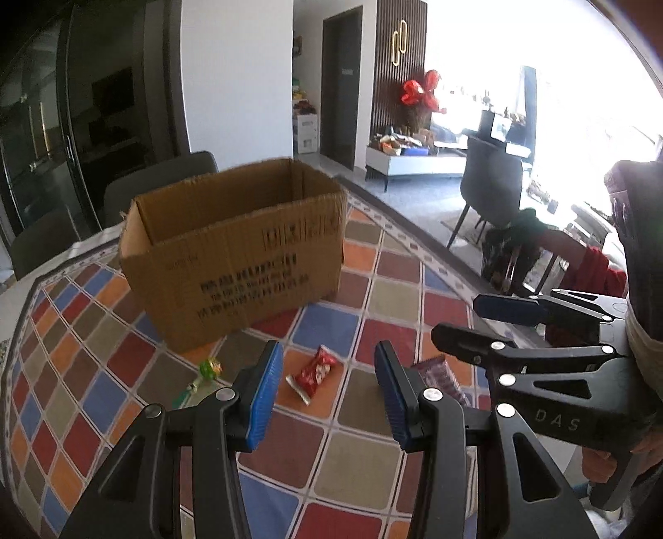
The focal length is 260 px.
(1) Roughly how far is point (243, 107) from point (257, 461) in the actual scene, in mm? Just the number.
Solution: 1451
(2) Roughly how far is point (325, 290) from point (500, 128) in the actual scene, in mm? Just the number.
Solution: 3967
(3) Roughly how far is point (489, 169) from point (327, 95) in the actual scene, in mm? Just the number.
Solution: 2752
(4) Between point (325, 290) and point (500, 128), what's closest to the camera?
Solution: point (325, 290)
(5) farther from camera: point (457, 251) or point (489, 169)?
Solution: point (457, 251)
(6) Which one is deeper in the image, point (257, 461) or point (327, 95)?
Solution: point (327, 95)
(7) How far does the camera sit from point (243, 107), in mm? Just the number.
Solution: 1062
